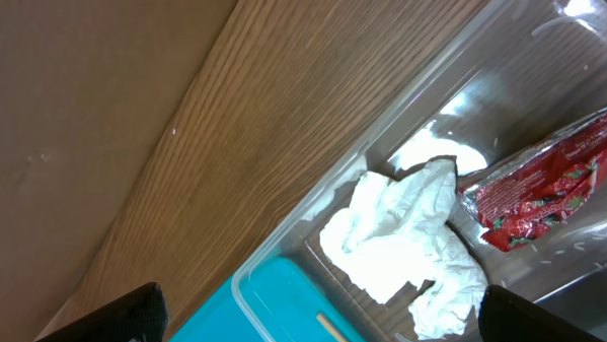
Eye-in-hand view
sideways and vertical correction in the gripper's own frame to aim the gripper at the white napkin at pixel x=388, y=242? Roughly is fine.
5 cm to the right and 8 cm down
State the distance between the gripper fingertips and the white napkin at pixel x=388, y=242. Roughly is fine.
17 cm
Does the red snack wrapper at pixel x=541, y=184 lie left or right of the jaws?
right
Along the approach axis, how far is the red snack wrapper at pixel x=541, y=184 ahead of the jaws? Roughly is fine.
12 cm
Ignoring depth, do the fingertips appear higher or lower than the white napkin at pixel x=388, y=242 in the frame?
lower
